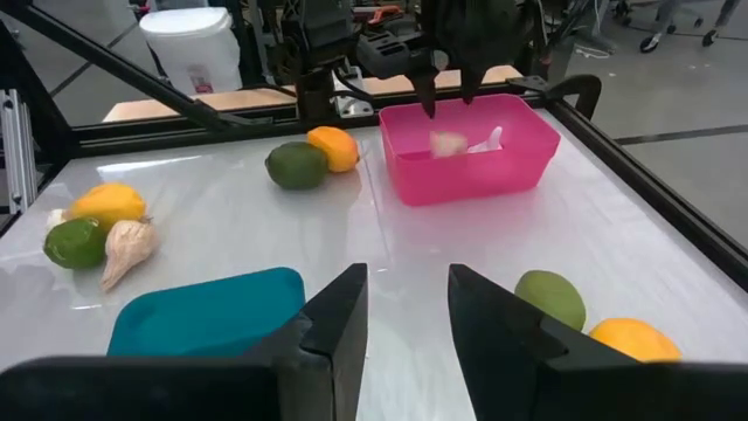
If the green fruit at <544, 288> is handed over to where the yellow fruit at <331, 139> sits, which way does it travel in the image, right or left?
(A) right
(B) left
(B)
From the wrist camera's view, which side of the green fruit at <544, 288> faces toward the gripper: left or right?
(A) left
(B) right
(A)
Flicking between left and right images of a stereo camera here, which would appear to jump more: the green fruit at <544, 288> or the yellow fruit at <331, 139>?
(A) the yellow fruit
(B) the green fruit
(B)
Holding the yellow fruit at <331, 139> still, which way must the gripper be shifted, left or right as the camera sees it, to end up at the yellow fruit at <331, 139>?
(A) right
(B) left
(B)
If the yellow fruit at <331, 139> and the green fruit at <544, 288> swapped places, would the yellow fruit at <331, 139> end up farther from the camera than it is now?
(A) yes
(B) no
(B)
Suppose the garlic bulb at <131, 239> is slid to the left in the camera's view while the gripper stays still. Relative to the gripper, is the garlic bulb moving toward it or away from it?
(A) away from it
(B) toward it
(A)
